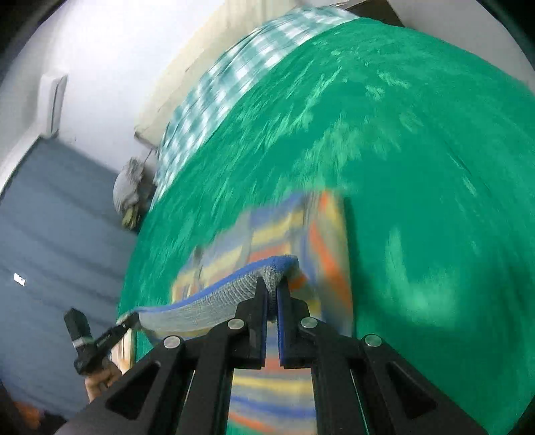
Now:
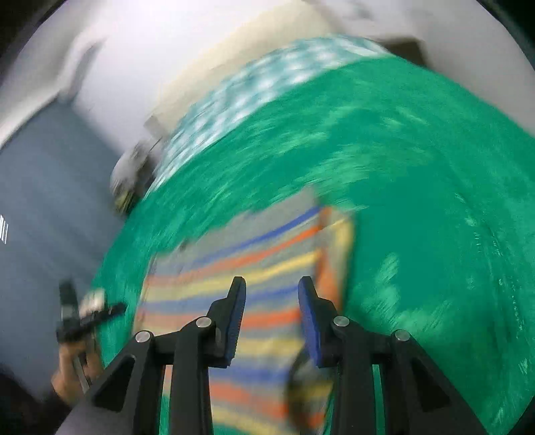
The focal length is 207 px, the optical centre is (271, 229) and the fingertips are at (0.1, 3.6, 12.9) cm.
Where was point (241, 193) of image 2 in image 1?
[243, 188]
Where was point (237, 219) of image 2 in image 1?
[244, 216]
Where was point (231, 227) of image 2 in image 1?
[239, 226]
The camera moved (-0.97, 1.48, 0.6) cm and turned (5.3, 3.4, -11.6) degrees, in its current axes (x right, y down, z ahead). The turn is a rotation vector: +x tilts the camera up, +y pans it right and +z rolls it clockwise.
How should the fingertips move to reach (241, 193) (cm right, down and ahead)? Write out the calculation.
Same point in image 1: (243, 188)
Lens distortion: small
Without the rotation = (243, 188) rotated by (-5.3, -3.4, 11.6) degrees = (238, 201)
Disparity in y = 201 − 193 = 8 px, too small to triangulate
Depth by eye ≈ 37.2 cm
Right of the camera = (x − centre x) × depth ÷ focal length = (241 − 271) × 37.2 ÷ 207 = -5.4 cm
Down from the camera = (y − centre y) × depth ÷ focal length = (193 − 229) × 37.2 ÷ 207 = -6.5 cm
From the fingertips = (right, down, depth) − fingertips = (-5.4, -6.5, 37.2) − (0.1, 3.6, 12.9) = (-5.5, -10.1, 24.3) cm
Between the fingers? no
